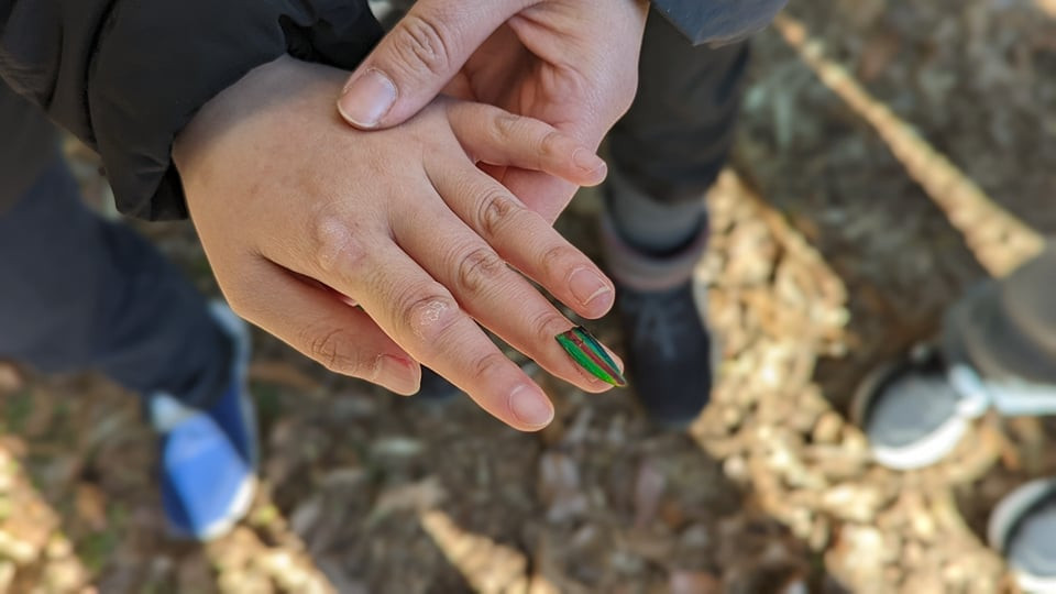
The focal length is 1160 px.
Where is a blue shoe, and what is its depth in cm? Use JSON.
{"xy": [208, 449], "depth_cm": 110.5}
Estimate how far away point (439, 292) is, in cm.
59.5
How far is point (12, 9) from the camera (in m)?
0.61
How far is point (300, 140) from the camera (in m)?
0.63
